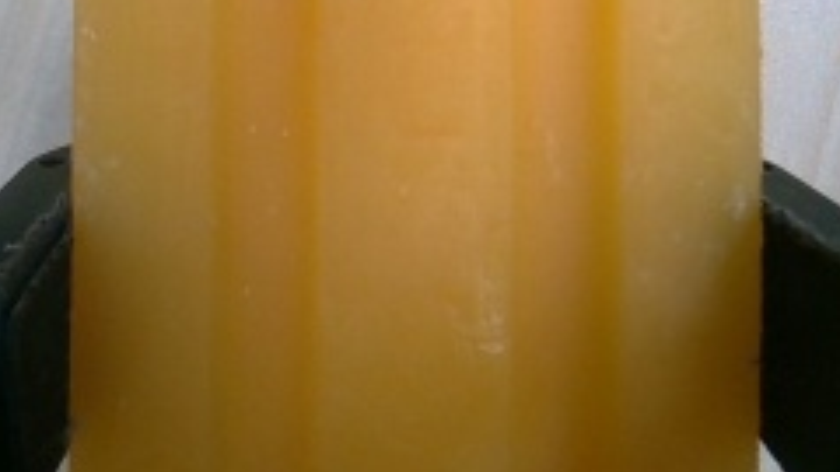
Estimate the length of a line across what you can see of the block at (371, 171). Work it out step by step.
Real span ≈ 6.6 cm
Edges: (75, 171), (757, 171)
Span in pixels = 757 − 75 = 682 px
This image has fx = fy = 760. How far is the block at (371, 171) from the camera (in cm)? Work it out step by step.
Distance = focal length × real span / span in pixels = 760 × 6.6 / 682 = 7.4 cm
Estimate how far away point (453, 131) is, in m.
0.07
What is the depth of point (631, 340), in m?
0.07
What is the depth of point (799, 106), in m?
0.14
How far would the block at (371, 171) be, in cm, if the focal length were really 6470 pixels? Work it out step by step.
Distance = focal length × real span / span in pixels = 6470 × 6.6 / 682 = 62.6 cm
